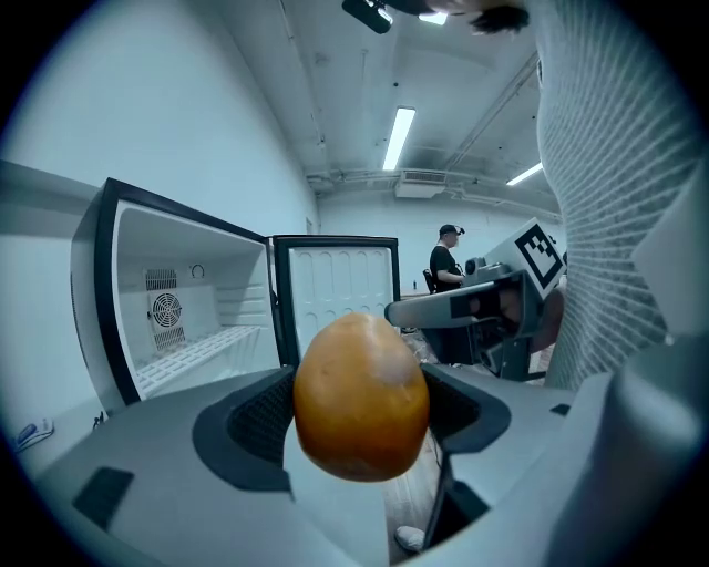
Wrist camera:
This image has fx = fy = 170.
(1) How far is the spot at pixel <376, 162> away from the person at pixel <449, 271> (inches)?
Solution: 106.3
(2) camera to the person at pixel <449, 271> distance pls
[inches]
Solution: 66.1
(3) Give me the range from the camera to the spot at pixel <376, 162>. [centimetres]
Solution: 292.4
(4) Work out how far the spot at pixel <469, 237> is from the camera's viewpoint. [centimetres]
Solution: 372.4
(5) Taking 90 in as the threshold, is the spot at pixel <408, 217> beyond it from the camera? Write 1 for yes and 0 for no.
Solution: 1
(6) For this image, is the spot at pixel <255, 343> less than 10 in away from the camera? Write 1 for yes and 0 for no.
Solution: 0
